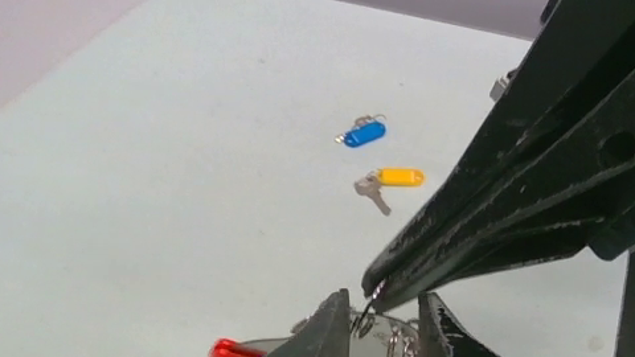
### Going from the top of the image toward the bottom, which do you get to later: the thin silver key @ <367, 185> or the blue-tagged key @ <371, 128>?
the thin silver key

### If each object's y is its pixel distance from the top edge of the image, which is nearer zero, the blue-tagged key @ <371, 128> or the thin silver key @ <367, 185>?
the blue-tagged key

